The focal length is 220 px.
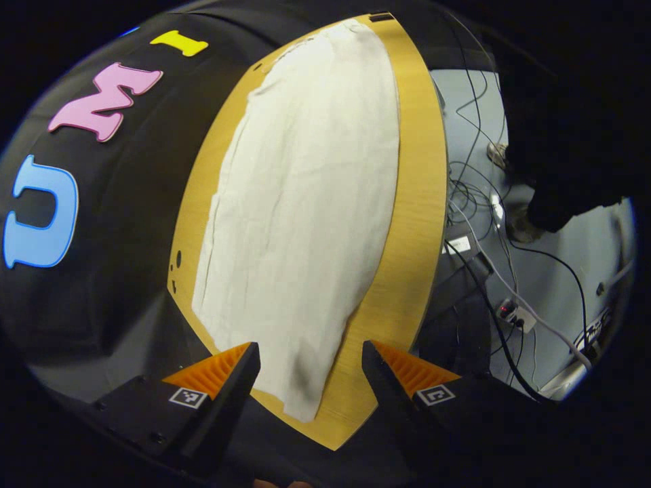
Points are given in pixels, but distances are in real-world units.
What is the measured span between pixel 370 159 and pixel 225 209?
27.7cm

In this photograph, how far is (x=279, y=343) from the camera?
21.6cm

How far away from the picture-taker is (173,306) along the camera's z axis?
0.61 meters

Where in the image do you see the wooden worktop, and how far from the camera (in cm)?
(417, 202), 15.7 cm

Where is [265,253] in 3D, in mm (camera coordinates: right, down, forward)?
(-73, 14, 256)

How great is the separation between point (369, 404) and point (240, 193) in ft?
1.20

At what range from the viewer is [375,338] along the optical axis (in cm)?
15.9

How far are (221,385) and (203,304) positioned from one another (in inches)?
14.11

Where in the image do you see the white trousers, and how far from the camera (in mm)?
[302,202], 230 mm

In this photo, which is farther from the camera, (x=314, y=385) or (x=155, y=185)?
(x=155, y=185)

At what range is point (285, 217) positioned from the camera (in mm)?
244

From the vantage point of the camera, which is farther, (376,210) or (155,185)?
(155,185)

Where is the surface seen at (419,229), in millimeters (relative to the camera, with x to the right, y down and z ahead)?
(71, -13, 153)

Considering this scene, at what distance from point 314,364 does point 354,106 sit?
0.32 m

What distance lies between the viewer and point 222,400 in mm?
62

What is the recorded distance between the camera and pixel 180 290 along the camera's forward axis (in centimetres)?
49.4

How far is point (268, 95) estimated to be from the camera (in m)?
0.35

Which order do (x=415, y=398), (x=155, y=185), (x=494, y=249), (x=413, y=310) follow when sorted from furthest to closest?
1. (x=494, y=249)
2. (x=155, y=185)
3. (x=413, y=310)
4. (x=415, y=398)

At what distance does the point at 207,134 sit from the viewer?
623 mm

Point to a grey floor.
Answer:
(553, 284)
